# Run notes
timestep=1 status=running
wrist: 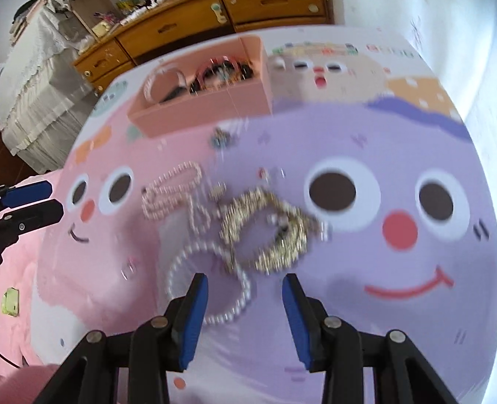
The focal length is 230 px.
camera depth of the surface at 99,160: 0.30 m.
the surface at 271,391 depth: 0.13 m.
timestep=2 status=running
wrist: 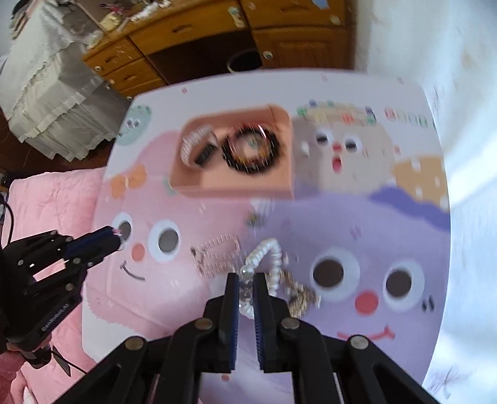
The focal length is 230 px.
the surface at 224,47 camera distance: 1.12 m.
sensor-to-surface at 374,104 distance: 0.31 m.
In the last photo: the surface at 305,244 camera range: 0.29 m.
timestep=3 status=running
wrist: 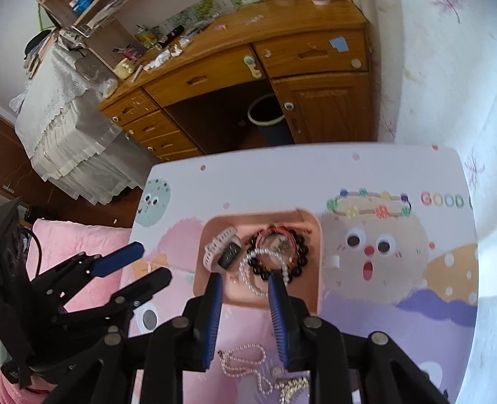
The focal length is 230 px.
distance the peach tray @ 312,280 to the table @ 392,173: 0.20 m.
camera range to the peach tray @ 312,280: 0.28 m.
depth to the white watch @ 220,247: 0.30 m.
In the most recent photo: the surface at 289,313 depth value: 0.08 m.
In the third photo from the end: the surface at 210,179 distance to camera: 0.22 m.
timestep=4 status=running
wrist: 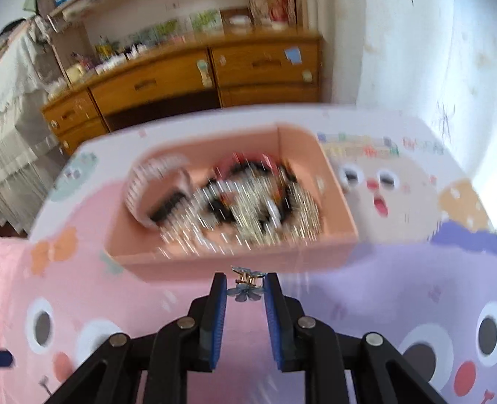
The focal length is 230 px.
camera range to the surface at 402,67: 0.28 m.
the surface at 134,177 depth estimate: 0.18 m.
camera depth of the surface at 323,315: 0.14 m.
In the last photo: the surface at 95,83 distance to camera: 0.62 m.
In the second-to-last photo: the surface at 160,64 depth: 0.71 m.
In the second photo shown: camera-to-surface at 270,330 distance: 0.07 m.
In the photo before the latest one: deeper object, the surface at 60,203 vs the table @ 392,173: The surface at 60,203.
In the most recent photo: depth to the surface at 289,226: 0.18 m.
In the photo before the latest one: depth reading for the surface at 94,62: 0.85 m.
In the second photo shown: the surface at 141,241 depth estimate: 0.36 m.
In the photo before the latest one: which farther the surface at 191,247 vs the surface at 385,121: The surface at 385,121.
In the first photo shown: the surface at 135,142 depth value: 0.29 m.
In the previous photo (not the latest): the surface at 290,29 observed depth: 0.48 m.
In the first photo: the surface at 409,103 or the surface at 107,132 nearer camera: The surface at 409,103.
